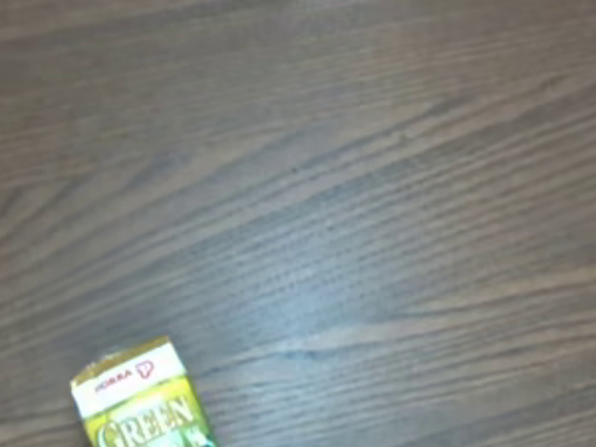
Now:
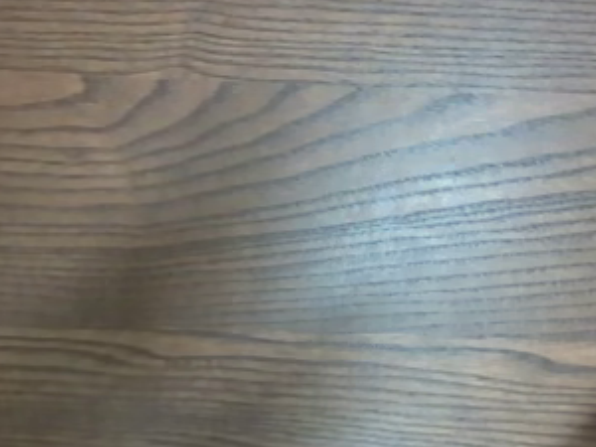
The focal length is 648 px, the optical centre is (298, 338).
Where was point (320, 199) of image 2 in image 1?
[67, 275]
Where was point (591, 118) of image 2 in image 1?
[273, 151]
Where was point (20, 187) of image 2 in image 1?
out of view
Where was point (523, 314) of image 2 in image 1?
[275, 319]
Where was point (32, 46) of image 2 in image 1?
out of view
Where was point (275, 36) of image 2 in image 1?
out of view
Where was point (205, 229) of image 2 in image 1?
out of view
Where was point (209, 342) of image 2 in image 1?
out of view
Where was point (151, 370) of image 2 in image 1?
out of view
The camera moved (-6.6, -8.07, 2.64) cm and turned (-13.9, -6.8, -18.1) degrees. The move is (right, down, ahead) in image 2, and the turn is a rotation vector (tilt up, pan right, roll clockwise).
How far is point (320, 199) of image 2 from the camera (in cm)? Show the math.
In image 1: (67, 275)
Lens distortion: small
Corrected for the turn = (67, 275) rotated by (13.9, 6.8, 18.1) degrees = (194, 56)
Disparity in y = 56 − 199 = -143 px
Pixels from centre = 56 − 338 = -282 px
Depth = (focal length × move down − pixels from centre × move ahead) / disparity = (648 × (-8.07) − (-282) × 2.64) / (-143) = (-5229.36 − (-744.48)) / (-143) = -4484.88 / (-143) = 31.4 cm
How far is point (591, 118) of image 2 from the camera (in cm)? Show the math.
In image 1: (273, 151)
Lens distortion: small
Corrected for the turn = (273, 151) rotated by (13.9, 6.8, 18.1) degrees = (444, -21)
Disparity in x = 444 − 591 = -147 px
Pixels from centre = 444 − 298 = 146 px
Depth = (focal length × move right − pixels from centre × move ahead) / disparity = (648 × (-6.6) − 146 × 2.64) / (-147) = (-4276.8 − 385.44) / (-147) = -4662.24 / (-147) = 31.7 cm
